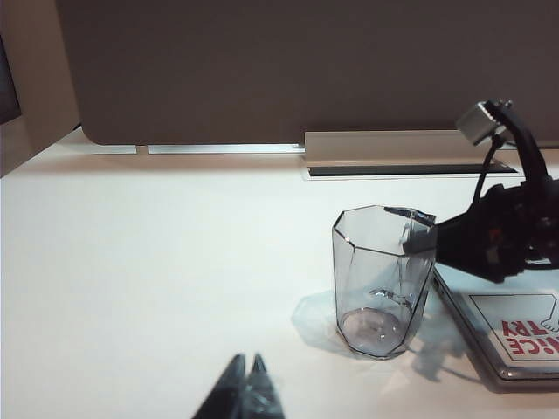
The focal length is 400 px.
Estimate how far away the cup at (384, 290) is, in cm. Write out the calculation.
Physical size ≈ 12.3 cm
Edges: (384, 207), (384, 358)
Size in the image = 358 − 207 = 151 px
Depth = focal length × physical size / size in the image = 400 × 12.3 / 151 = 32.6 cm
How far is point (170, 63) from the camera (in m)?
0.700
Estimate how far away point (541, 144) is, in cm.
81.4
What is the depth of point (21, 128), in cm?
232.6
